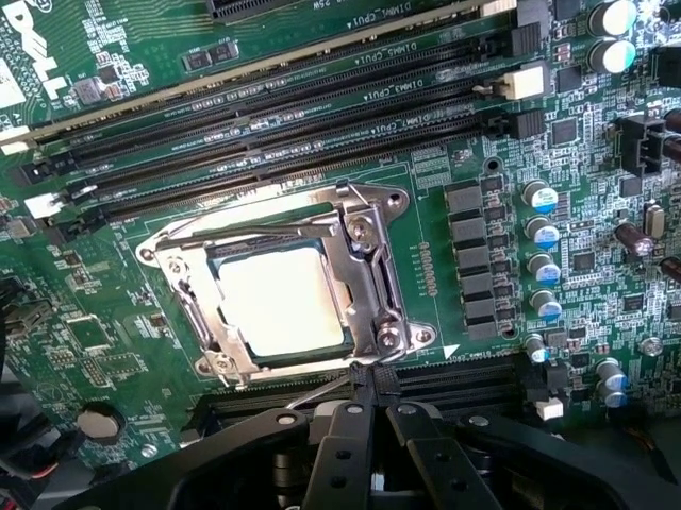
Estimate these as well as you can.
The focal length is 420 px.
measured depth of the cpu near (282,303) ... 15.3 cm
farther from camera (the point at (458,398) vs the point at (315,128)) ... The point at (458,398)
camera depth of the point at (294,252) ... 14.4 cm
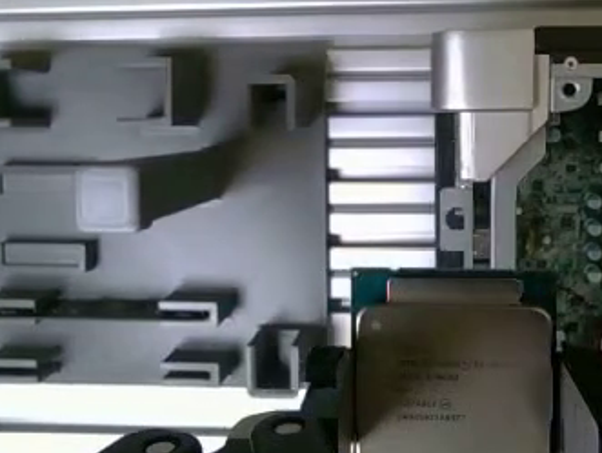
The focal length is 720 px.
measured depth of the point at (524,419) ... 14.0 cm
camera depth of the point at (111,395) ... 48.2 cm
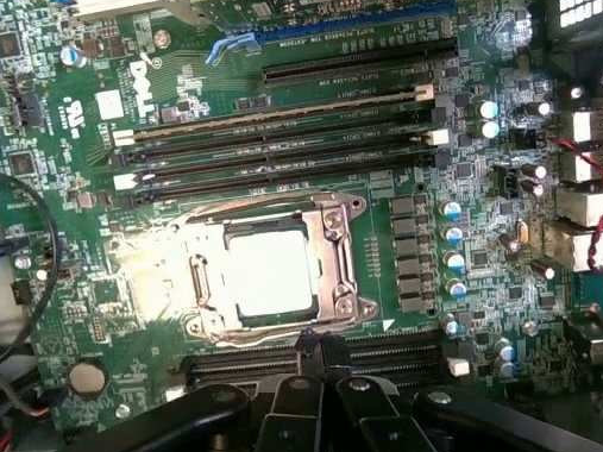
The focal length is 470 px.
measured depth of the cpu near (270,275) ... 23.8 cm
camera depth of the point at (601,385) ... 25.0 cm
